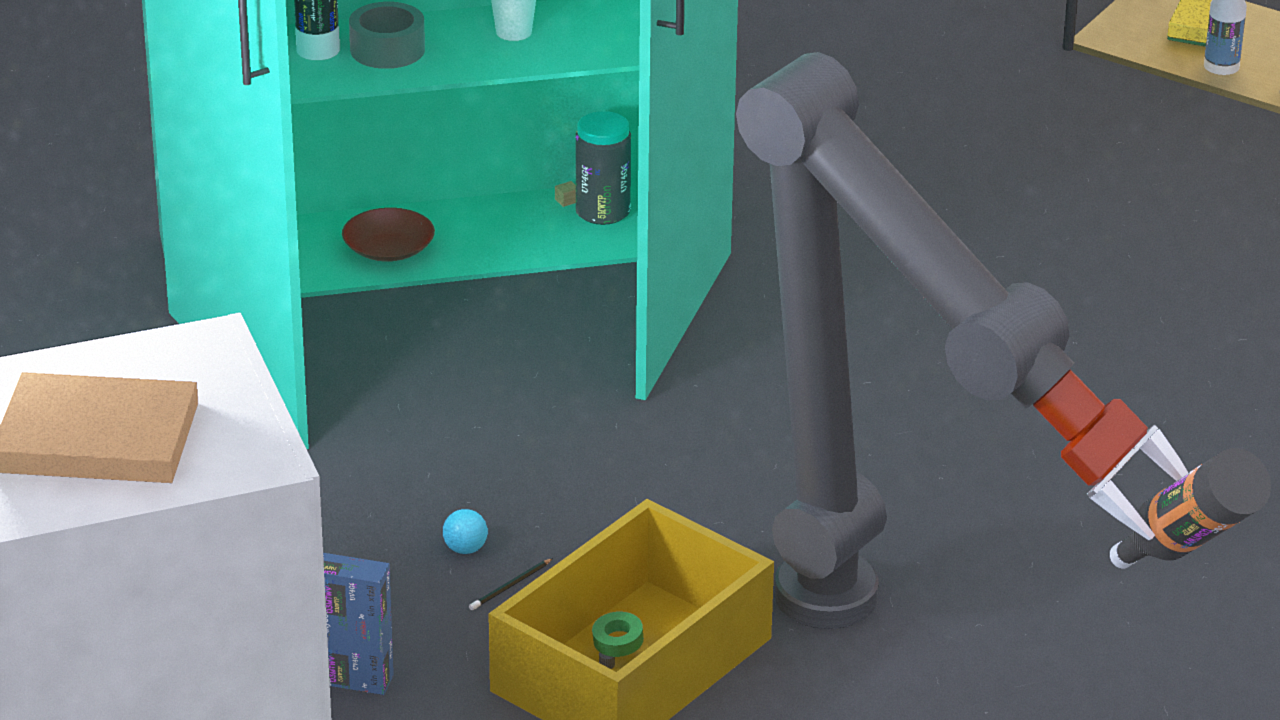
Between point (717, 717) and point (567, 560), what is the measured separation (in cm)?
26.6

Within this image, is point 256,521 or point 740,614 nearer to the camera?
point 256,521

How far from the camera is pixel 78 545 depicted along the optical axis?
12.044 ft

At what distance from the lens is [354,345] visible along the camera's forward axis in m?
5.023

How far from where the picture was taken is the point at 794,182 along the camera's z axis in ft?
13.862

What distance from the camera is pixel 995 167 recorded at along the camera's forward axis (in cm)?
543.0

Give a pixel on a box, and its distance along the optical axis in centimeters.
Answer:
(96, 426), 375.3 centimeters

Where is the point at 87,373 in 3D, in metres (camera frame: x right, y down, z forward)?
(-0.590, 0.014, 3.882)

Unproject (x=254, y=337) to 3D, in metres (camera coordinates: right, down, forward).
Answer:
(-0.512, -0.030, 4.825)

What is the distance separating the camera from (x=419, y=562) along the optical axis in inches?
181.91

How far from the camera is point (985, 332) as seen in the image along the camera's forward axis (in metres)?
4.073

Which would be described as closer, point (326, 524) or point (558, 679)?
point (558, 679)

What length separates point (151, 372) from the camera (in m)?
3.884

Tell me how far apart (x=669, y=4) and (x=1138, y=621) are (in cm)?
98.4

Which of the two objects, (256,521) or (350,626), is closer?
(256,521)

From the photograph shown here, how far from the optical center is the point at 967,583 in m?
4.596

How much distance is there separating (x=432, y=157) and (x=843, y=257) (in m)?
0.615

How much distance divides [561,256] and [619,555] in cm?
80.0
